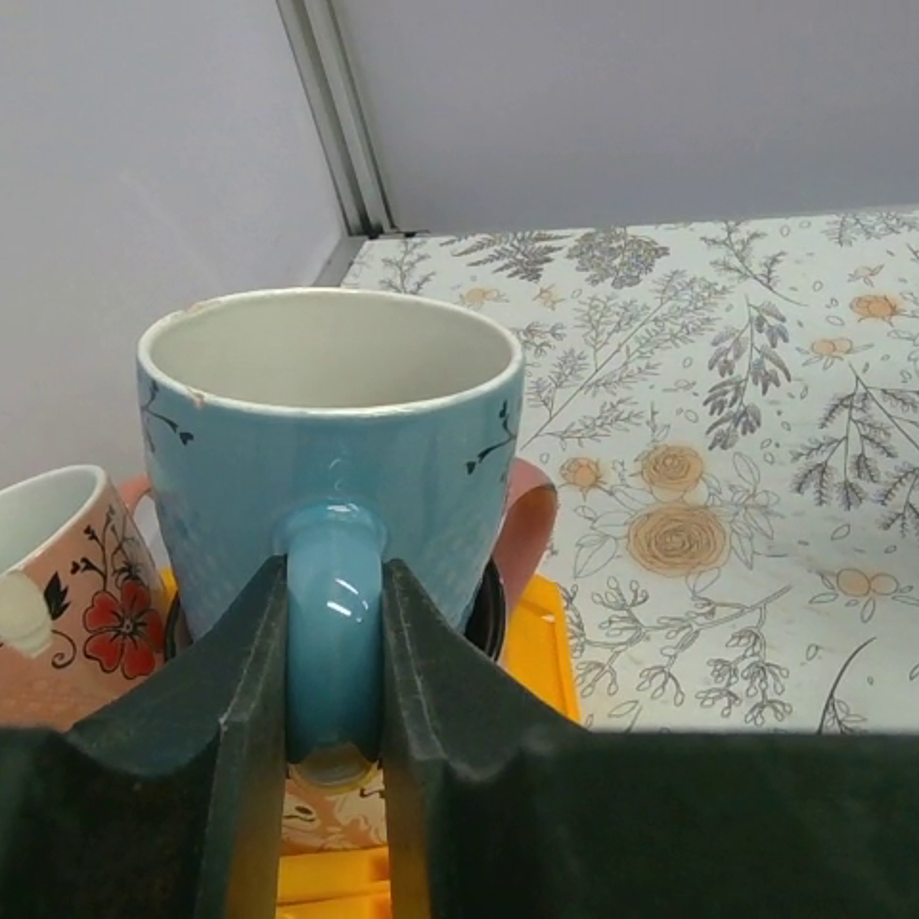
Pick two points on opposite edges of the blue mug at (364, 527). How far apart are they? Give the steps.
Real size ≈ 7.1 cm
Opposite edges: (170, 560), (506, 504)
Size in the image = √((506 − 170)² + (560 − 504)²) = 341 px
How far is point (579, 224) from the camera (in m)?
0.596
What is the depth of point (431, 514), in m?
0.156
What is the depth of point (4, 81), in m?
0.352
